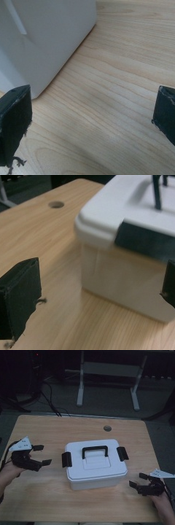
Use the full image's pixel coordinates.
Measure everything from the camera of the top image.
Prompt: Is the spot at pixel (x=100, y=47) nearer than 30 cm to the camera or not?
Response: yes

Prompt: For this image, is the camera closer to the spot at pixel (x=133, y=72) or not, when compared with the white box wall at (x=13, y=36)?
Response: no

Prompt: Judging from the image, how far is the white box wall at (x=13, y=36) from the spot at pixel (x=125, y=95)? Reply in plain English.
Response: Between the white box wall at (x=13, y=36) and the spot at pixel (x=125, y=95), the distance is 107 mm.

